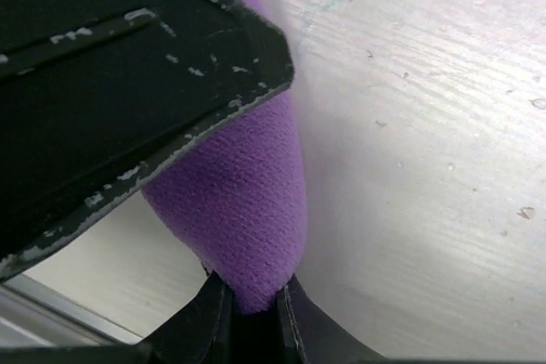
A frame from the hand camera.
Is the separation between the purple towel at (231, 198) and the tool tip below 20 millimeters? no
